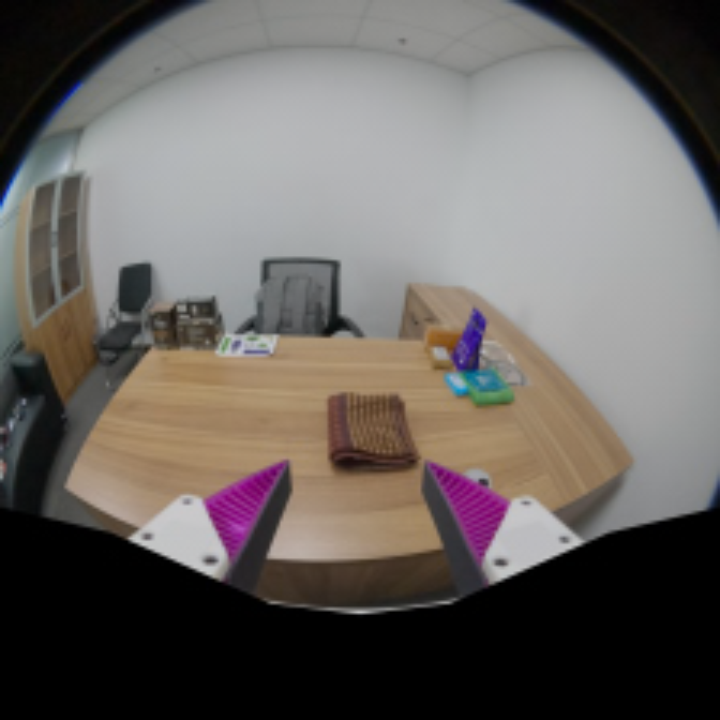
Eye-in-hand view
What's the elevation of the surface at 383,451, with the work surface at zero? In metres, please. About 0.039 m
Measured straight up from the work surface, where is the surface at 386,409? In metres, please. About 0.035 m
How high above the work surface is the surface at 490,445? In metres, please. About 0.000 m
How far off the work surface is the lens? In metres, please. About 0.455 m
